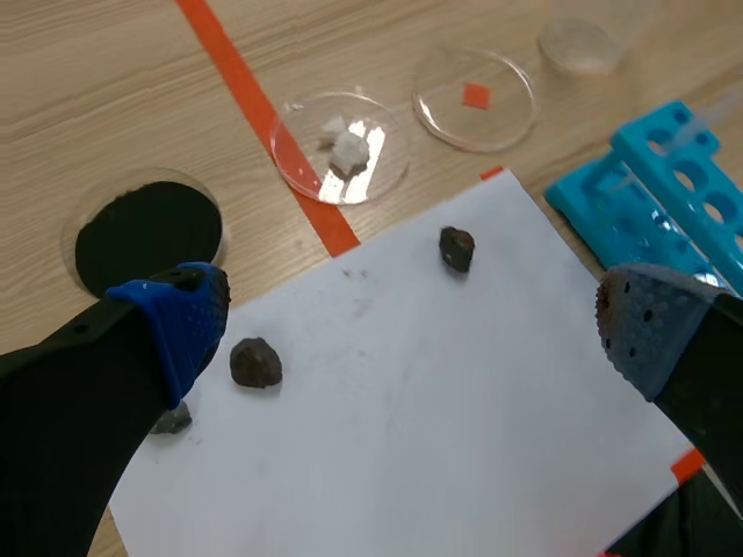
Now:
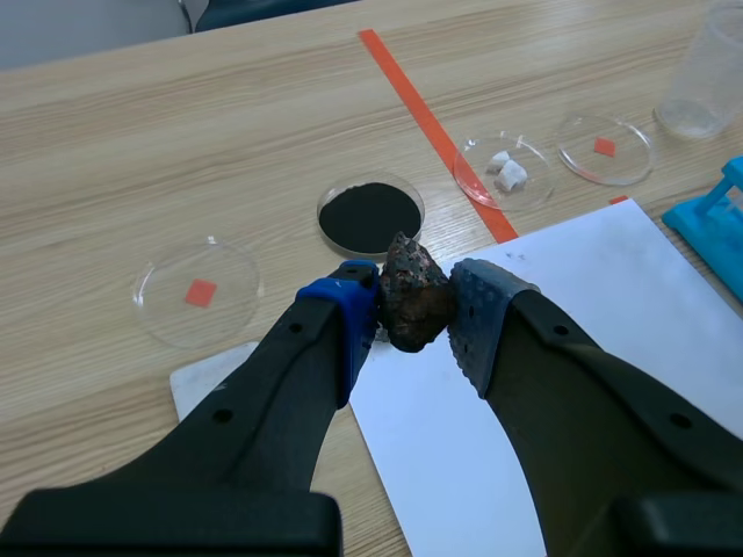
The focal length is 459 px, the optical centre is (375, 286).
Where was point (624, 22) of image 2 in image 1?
out of view
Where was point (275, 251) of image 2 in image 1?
[9, 309]
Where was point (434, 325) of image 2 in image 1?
moved
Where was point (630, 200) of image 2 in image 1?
[507, 172]
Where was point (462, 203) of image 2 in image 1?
[284, 201]
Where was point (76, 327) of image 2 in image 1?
out of view
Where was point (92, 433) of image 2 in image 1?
out of view
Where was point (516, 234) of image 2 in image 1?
[356, 241]
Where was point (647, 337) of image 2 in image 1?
[522, 369]
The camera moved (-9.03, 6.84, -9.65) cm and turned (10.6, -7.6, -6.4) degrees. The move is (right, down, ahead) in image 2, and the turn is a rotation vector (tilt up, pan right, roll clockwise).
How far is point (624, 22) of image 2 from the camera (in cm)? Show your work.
Same point in image 1: out of view, so can't triangulate
Estimated depth ~ 55.2 cm
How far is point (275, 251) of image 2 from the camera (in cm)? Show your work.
Same point in image 1: (9, 309)
Lens distortion: small
With the camera's turn undone = (9, 309) rotated by (-10.6, 7.6, 6.4) degrees = (90, 355)
Disparity in x = 90 - 275 = -185 px
Pixels from centre = 90 - 375 = -285 px
Depth = (focal length * move right - pixels from centre * move ahead) / disparity = (459 * (-9.03) - (-285) * (-9.65)) / (-185) = (-4144.77 - 2750.25) / (-185) = -6895.02 / (-185) = 37.3 cm
